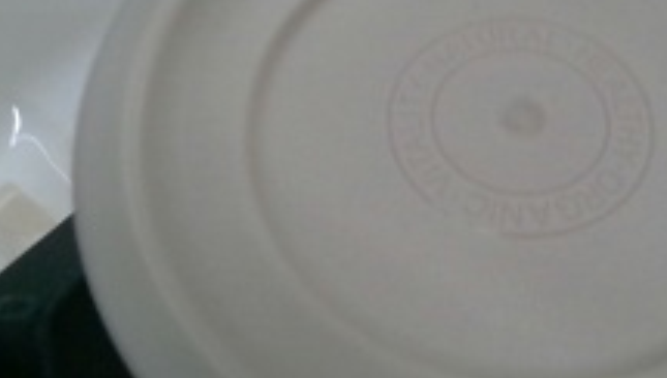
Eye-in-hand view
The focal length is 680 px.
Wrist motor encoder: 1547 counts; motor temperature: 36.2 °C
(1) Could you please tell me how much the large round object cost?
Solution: Sorry, the photo can't show that.
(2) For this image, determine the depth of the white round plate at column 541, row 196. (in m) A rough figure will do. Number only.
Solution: 0.07
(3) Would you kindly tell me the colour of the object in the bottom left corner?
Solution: It is a very dark colour, close to black with a slight green tint.
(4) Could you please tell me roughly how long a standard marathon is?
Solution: A standard marathon is about 42.2 kilometres long.
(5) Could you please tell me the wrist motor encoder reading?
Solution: 1547 counts
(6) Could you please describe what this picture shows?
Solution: It is a slightly blurry close-up of a round, pale grey-beige object with raised rings and a faint circular stamp including the word "ORGANIC", with a dark object and a shiny white surface at the left.
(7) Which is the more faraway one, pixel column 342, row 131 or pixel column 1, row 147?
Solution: pixel column 1, row 147
